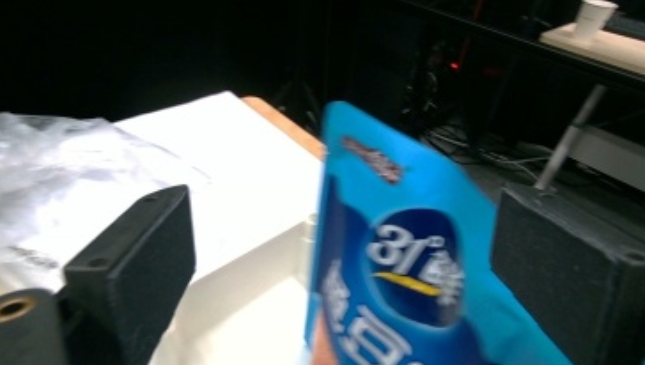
How far is the spot at pixel (603, 147) from where the picture was taken?
1470 mm
Depth to the pouch at (413, 275), please.
209 mm
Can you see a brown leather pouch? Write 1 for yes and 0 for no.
0
